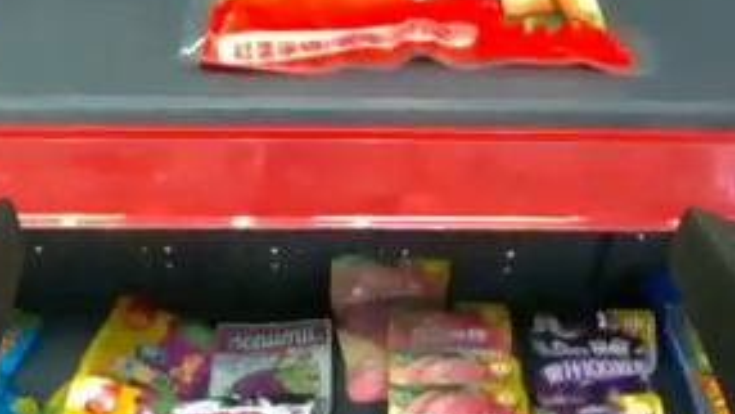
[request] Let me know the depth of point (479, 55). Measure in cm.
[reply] Roughly 35.4 centimeters.
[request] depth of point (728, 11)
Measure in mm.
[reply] The depth is 409 millimeters.
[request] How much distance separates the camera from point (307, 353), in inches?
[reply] That's 28.6 inches.
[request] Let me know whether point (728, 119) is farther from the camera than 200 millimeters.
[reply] Yes.
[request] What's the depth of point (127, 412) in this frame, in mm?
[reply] 651 millimeters, roughly.
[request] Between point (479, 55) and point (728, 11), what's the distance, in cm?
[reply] Roughly 13.4 centimeters in a straight line.
